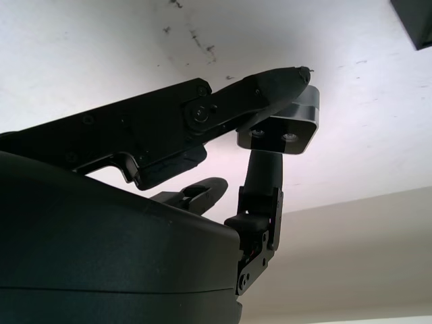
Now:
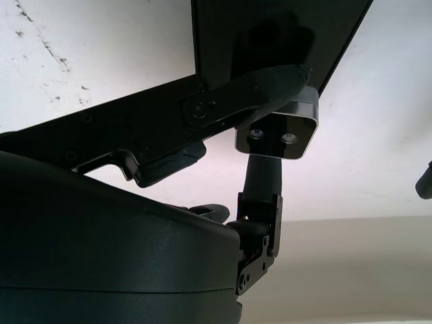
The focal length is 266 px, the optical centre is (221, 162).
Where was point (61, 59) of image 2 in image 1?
[209, 47]
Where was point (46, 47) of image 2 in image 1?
[195, 37]
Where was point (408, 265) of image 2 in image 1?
out of view
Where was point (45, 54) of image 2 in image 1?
[192, 46]
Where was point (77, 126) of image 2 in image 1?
on the gripper
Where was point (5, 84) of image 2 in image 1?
hidden
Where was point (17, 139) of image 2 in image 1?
on the gripper
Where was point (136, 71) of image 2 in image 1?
[297, 34]
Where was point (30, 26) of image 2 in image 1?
[179, 15]
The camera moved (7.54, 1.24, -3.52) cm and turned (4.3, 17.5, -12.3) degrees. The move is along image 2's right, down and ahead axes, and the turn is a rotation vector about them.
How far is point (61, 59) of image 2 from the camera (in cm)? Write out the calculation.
Same point in image 1: (209, 47)
Lens distortion: small
Without the rotation = (209, 47) rotated by (-4.3, -17.5, 12.3) degrees = (150, 56)
Parallax in x = 150 - 61 = 89 px
Pixels from centre = 150 - 221 = -71 px
Depth = (focal length × move right - pixels from centre × move ahead) / parallax = (266 × 7.54 - (-71) × (-3.52)) / 89 = (2005.64 - 249.92) / 89 = 1755.72 / 89 = 19.7 cm
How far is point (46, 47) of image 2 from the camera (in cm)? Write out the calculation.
Same point in image 1: (195, 37)
Lens distortion: small
Without the rotation = (195, 37) rotated by (-4.3, -17.5, 12.3) degrees = (138, 42)
Parallax in x = 138 - 46 = 92 px
Pixels from centre = 138 - 221 = -83 px
Depth = (focal length × move right - pixels from centre × move ahead) / parallax = (266 × 7.54 - (-83) × (-3.52)) / 92 = (2005.64 - 292.16) / 92 = 1713.48 / 92 = 18.6 cm
